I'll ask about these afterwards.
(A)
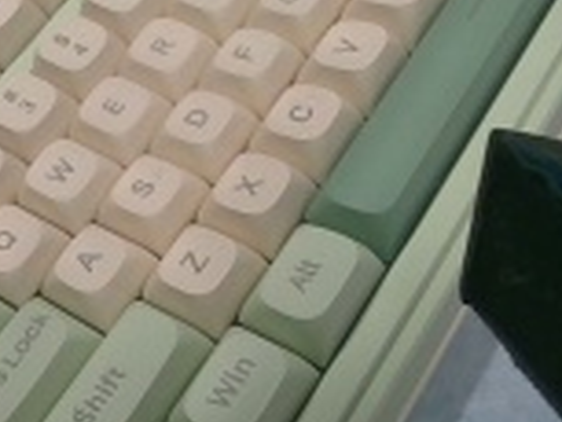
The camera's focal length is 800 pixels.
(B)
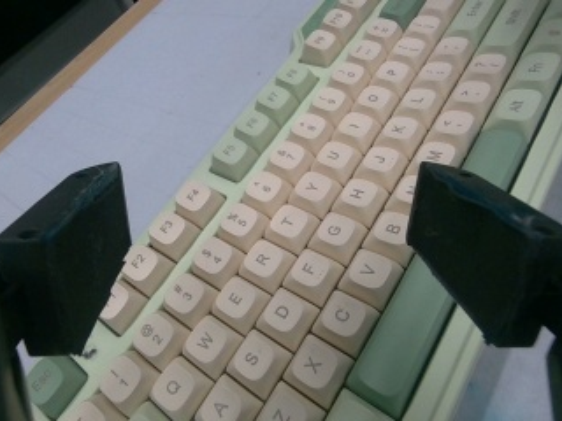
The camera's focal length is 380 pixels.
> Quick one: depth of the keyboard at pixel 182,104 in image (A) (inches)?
6.6 in
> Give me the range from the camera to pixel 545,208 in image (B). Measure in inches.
6.5 in
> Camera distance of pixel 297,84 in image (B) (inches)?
7.8 in
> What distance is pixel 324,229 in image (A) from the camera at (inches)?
6.0 in
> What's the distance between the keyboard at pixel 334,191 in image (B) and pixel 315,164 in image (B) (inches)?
0.7 in
